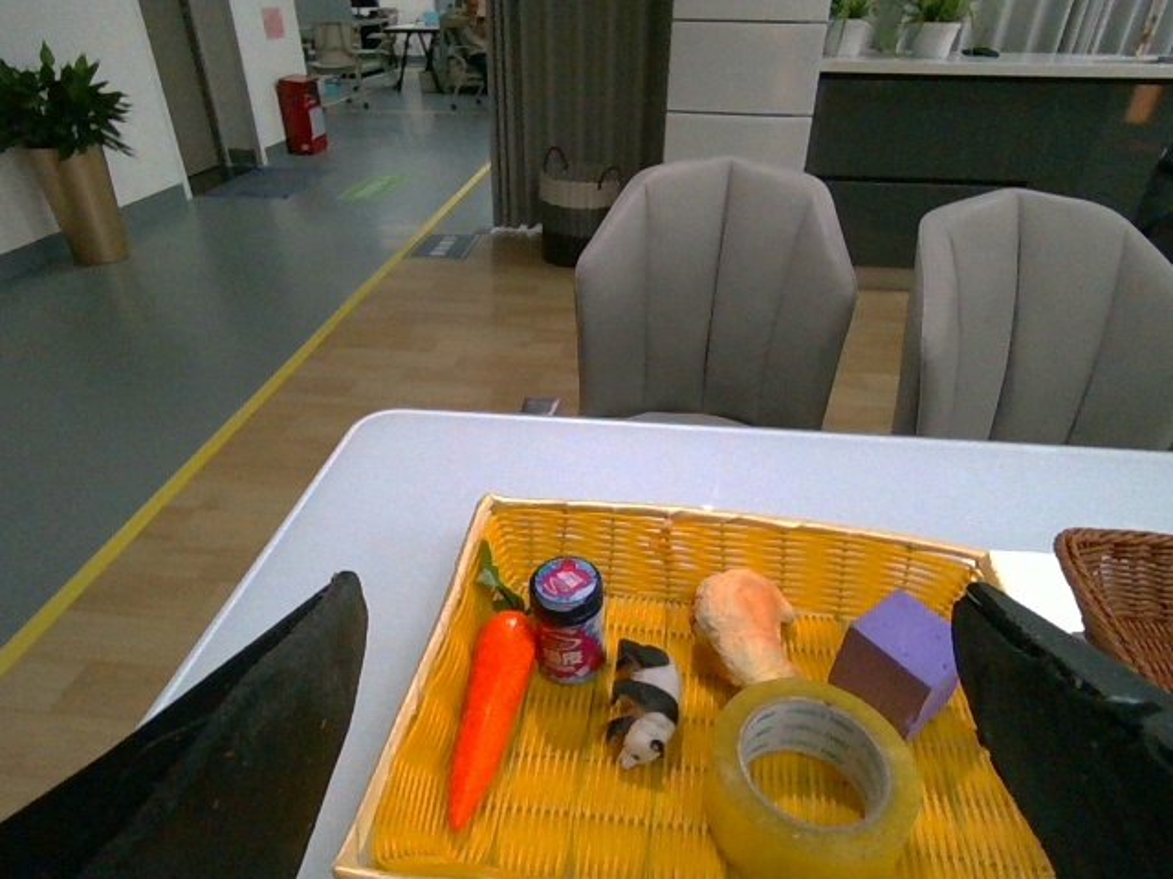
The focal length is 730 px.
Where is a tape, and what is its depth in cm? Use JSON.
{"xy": [812, 718], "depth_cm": 42.4}
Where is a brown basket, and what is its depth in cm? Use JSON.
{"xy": [1118, 572], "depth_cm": 54.0}
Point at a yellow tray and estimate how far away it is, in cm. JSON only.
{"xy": [563, 813], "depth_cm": 41.1}
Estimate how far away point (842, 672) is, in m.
0.469
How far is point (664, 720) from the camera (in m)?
0.433
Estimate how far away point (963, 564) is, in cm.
52.6
